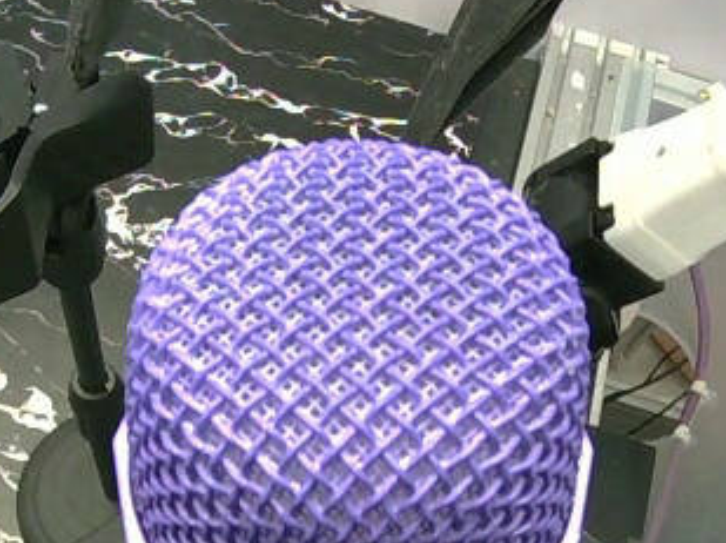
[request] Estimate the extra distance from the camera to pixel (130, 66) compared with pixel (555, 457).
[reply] I'd say 59.5cm.
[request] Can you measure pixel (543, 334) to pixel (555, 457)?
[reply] They're about 1.1cm apart.
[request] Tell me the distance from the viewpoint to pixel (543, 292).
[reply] Estimated at 8.4cm.
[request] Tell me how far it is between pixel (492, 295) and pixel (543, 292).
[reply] Somewhere around 0.5cm.
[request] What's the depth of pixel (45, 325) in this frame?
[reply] 55.4cm from the camera.
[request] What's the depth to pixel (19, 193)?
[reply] Depth: 23.0cm.
